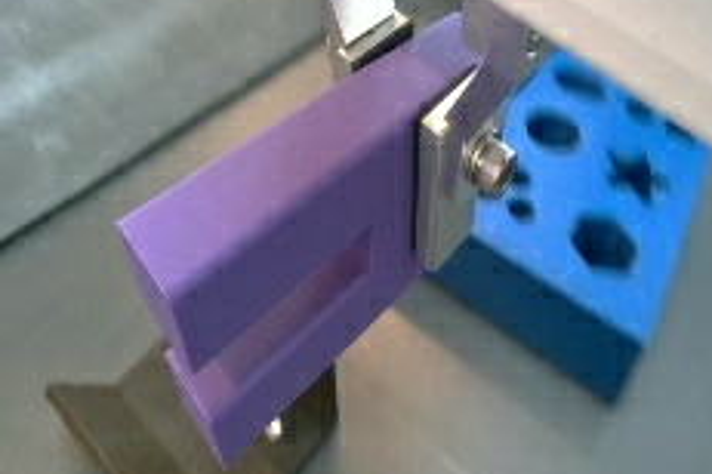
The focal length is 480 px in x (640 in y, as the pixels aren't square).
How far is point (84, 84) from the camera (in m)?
0.399
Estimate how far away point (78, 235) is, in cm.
37.2
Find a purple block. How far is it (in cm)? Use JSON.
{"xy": [260, 269], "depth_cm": 10.4}
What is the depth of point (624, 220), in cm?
32.1
